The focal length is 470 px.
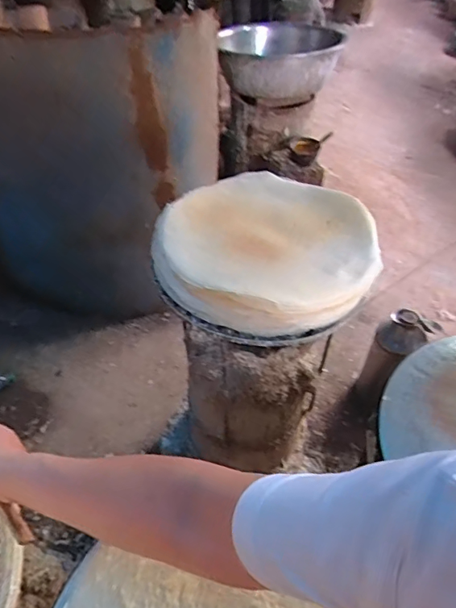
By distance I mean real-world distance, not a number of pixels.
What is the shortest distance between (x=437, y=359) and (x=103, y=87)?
3.580 ft

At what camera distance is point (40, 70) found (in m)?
1.22

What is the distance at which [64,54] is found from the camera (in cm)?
119.0

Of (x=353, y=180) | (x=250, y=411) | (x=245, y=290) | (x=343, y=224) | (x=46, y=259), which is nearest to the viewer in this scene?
(x=245, y=290)

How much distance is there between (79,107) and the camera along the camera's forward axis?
130.3 cm

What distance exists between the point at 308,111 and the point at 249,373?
1605 mm

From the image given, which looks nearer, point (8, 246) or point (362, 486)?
point (362, 486)

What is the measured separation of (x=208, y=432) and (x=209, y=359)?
23.4 centimetres

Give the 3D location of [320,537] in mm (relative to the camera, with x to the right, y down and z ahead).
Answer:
(54, 136, 277)

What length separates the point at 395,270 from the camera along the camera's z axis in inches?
79.23

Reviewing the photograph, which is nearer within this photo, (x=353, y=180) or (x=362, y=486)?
(x=362, y=486)

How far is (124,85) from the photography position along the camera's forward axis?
1.28m

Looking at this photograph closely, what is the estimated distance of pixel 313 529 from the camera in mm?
282

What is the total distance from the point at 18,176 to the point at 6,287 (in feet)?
1.50

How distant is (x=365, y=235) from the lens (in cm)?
79.7

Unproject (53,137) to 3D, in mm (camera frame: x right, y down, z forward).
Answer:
(-507, -483, 1374)

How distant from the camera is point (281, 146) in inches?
78.42

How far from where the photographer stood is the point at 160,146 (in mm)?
1490

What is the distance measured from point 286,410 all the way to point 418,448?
1.492 ft

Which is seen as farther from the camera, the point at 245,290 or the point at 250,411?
the point at 250,411

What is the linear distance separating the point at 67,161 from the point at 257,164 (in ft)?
3.13

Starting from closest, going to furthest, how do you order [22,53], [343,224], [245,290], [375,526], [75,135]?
1. [375,526]
2. [245,290]
3. [343,224]
4. [22,53]
5. [75,135]

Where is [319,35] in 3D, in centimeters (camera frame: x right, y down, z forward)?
(43.5, -127.5, 225.1)
